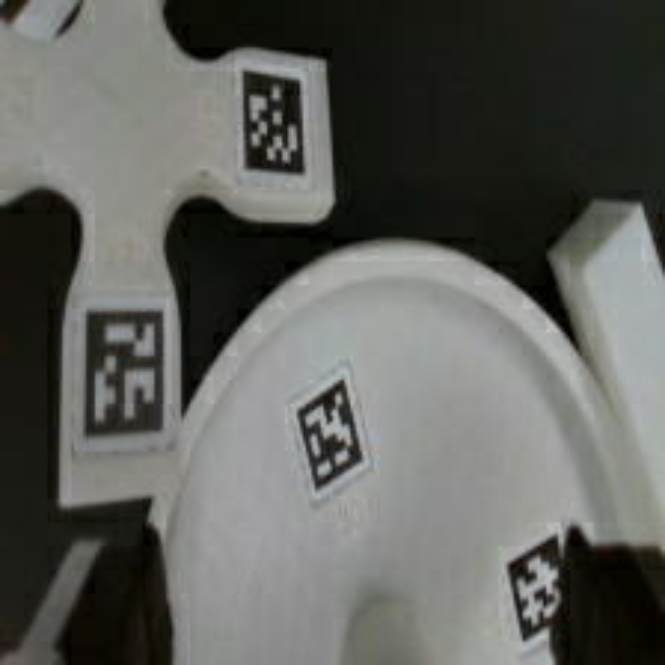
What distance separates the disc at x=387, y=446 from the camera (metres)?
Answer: 0.180 m.
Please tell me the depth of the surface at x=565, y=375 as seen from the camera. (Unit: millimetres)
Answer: 163 mm.
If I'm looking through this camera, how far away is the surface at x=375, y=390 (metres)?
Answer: 0.178 m.
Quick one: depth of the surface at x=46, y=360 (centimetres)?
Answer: 19.2 cm.
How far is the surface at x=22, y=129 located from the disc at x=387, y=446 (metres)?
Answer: 0.131 m.
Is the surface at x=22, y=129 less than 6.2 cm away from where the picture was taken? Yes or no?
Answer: No.
